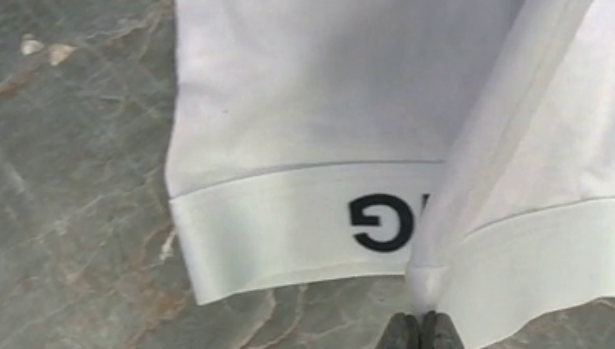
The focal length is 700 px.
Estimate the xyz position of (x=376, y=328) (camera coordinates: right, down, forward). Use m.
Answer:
(0.022, 0.048, 0.214)

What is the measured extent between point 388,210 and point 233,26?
6.8cm

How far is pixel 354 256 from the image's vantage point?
0.685 feet

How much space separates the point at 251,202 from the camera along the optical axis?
8.08 inches

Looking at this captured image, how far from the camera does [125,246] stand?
20.7 cm

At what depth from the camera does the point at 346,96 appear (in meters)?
0.21

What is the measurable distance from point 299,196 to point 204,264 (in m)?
0.03

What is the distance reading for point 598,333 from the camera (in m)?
0.22

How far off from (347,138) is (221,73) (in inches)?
1.55

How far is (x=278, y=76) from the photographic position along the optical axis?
0.679 feet

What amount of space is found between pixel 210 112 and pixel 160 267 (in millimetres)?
46

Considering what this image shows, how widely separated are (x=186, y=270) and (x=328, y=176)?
0.161 ft

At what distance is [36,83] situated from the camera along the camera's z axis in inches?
8.08

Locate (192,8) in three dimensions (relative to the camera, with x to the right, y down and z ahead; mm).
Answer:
(-31, -45, 207)

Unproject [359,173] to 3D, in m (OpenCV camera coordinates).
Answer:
(0.016, 0.000, 0.207)

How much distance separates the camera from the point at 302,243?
0.21 meters

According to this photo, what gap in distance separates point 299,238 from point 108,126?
0.198 ft

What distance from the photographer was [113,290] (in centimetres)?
20.7
